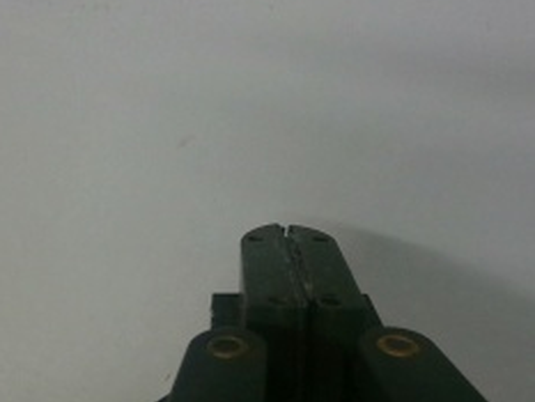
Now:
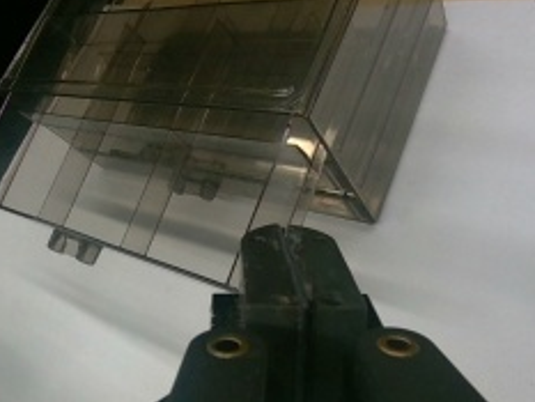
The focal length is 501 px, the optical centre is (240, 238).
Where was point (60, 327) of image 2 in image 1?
out of view
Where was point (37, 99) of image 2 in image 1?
out of view
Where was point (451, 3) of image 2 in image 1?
out of view
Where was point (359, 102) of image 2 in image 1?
out of view
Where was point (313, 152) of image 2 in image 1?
out of view
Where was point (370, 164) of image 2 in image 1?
out of view
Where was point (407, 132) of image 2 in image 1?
out of view
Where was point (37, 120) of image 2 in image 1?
out of view
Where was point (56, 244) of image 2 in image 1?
out of view
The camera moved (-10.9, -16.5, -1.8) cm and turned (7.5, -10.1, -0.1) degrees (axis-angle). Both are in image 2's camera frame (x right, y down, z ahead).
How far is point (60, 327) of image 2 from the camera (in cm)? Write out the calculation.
In image 1: out of view, so can't triangulate
Depth ~ 35.9 cm
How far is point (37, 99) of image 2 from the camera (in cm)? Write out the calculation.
In image 1: out of view, so can't triangulate
Depth ~ 31.4 cm
